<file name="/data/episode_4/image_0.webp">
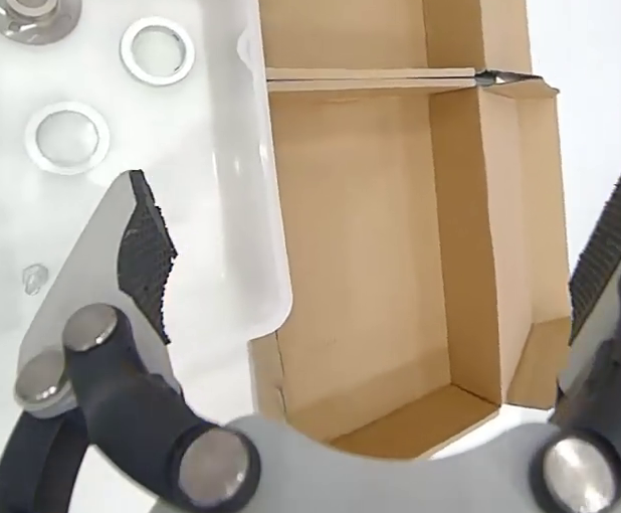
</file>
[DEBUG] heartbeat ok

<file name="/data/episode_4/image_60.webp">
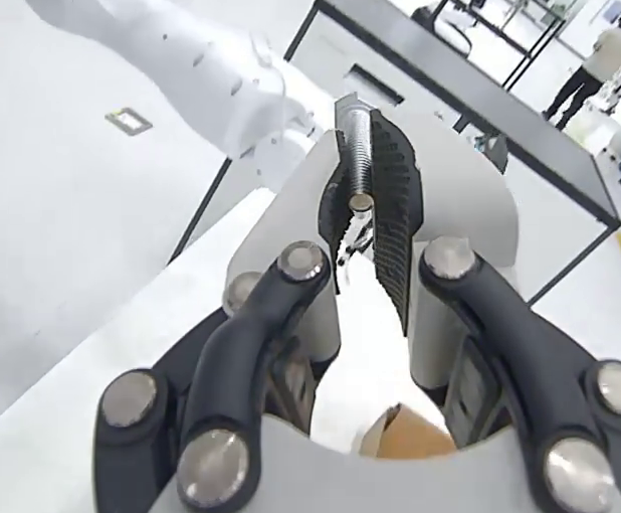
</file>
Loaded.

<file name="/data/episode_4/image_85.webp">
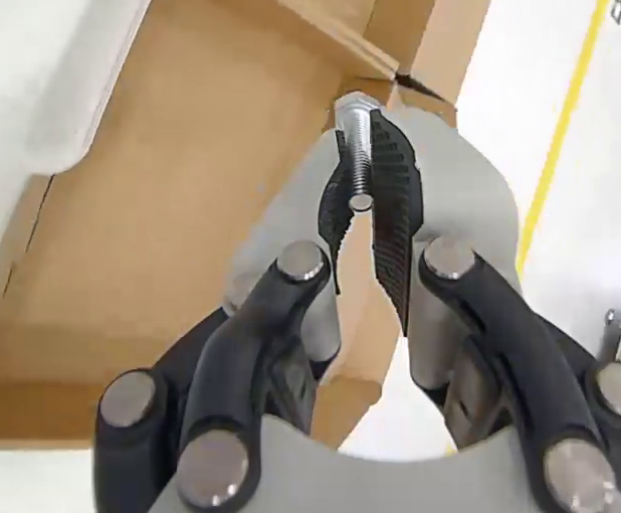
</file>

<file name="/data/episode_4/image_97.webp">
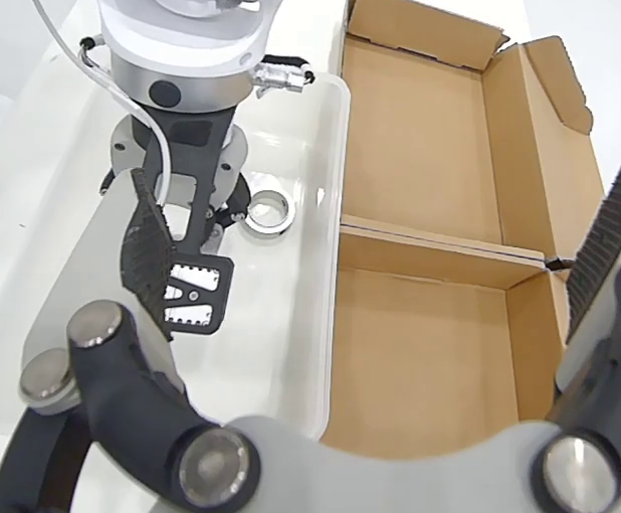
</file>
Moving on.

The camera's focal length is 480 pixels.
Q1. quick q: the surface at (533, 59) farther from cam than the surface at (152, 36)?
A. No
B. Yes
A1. B

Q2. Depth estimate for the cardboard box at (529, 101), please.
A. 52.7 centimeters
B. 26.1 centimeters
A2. A

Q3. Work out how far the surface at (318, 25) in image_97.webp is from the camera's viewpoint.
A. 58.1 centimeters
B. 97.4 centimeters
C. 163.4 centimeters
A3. A

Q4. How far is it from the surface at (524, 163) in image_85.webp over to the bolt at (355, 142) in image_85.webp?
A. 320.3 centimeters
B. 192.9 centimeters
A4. B

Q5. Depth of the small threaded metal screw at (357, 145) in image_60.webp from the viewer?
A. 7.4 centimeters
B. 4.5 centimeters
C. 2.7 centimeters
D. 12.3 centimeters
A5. D

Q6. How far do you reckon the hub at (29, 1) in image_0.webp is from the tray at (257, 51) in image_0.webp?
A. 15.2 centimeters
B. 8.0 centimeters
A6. A

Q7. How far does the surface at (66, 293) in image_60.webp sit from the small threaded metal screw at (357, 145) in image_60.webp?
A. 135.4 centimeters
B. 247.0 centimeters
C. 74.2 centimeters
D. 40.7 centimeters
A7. A

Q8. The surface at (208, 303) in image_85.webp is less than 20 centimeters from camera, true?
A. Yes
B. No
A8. B

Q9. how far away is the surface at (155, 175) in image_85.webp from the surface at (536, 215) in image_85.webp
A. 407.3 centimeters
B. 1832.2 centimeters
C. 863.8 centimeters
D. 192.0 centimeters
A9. D

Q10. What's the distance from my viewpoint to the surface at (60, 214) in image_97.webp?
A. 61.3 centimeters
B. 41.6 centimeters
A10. B

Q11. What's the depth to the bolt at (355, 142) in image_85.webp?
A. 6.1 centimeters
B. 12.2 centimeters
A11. B

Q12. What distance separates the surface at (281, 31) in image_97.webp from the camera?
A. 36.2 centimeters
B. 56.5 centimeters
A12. B

